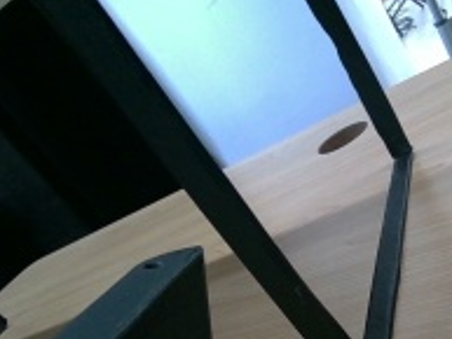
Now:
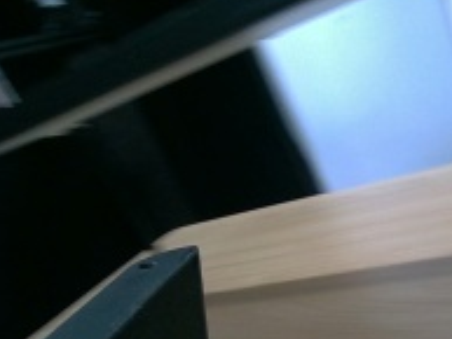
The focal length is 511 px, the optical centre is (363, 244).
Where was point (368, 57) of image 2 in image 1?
[250, 39]
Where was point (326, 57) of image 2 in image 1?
[206, 47]
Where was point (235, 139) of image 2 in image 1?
[123, 151]
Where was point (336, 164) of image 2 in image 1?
[243, 158]
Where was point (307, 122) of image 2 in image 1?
[203, 120]
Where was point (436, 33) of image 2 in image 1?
hidden
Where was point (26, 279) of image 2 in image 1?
out of view
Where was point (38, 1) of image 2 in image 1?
out of view
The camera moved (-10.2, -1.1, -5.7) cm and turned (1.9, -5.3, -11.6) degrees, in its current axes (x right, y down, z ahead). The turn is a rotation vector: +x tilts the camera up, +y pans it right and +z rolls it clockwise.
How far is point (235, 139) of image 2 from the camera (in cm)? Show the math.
Same point in image 1: (123, 151)
Lens distortion: small
With the camera's turn undone = (123, 151) rotated by (-1.9, 5.3, 11.6) degrees = (200, 132)
Shift in x = 200 - 235 = -35 px
Pixels from centre = 200 - 363 = -163 px
Depth = (focal length × move right - pixels from centre × move ahead) / shift = (511 × (-10.2) - (-163) × (-5.7)) / (-35) = (-5212.2 - 929.1) / (-35) = -6141.3 / (-35) = 175.5 cm
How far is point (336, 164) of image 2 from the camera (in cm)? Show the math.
Same point in image 1: (243, 158)
Lens distortion: small
With the camera's turn undone = (243, 158) rotated by (-1.9, 5.3, 11.6) degrees = (310, 159)
Shift in x = 310 - 336 = -26 px
Pixels from centre = 310 - 363 = -53 px
Depth = (focal length × move right - pixels from centre × move ahead) / shift = (511 × (-10.2) - (-53) × (-5.7)) / (-26) = (-5212.2 - 302.1) / (-26) = -5514.3 / (-26) = 212.1 cm
